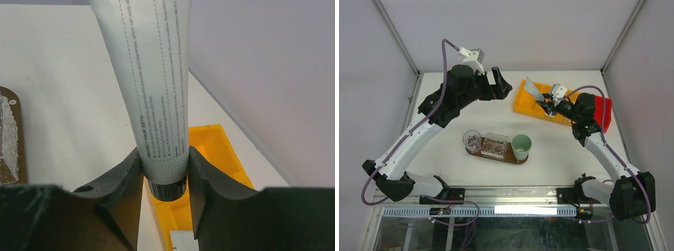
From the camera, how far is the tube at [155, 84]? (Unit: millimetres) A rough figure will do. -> Around 88 millimeters
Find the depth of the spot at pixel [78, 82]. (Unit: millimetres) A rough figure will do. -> Around 483 millimeters
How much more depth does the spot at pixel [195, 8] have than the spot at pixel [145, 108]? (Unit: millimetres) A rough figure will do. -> Around 501 millimeters
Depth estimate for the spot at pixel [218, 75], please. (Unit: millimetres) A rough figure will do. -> Around 611 millimeters
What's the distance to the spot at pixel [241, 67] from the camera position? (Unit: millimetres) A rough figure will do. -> Around 547 millimeters
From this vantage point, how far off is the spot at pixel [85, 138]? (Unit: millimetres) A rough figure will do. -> Around 407 millimeters
